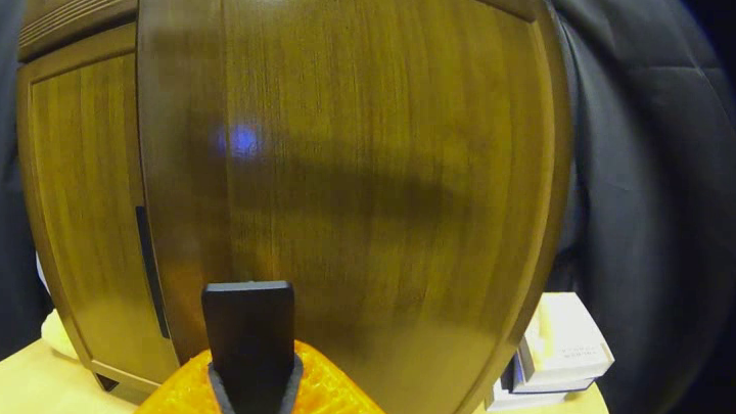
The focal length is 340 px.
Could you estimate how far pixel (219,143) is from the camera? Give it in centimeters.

11.5 centimeters.

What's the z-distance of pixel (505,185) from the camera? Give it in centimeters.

13.5 centimeters.

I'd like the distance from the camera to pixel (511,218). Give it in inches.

5.5 inches.

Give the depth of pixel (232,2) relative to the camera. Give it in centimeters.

10.2 centimeters.

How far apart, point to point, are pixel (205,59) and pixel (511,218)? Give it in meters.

0.150 meters.

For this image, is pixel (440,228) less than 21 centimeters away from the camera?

Yes.

